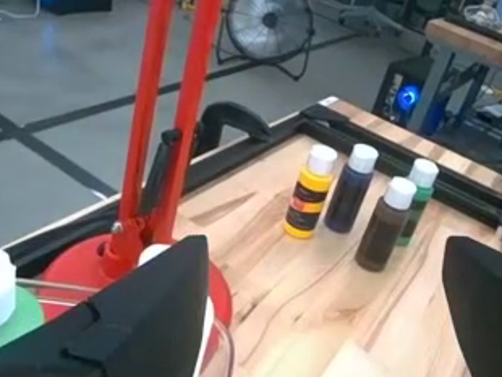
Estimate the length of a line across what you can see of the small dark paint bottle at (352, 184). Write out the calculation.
Actual size ≈ 10.3 cm
Endpoints: (334, 231), (367, 147)
Apparent size = √((367 - 334)² + (231 - 147)²) = 90 px
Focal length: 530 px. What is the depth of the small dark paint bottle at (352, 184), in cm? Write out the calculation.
Depth = focal length × actual size / apparent size = 530 × 10.3 / 90 = 60.7 cm
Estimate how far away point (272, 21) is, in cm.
345.0
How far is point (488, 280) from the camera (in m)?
0.088
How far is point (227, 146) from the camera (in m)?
0.670
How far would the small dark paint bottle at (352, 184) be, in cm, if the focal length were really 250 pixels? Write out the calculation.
Depth = focal length × actual size / apparent size = 250 × 10.3 / 90 = 28.6 cm
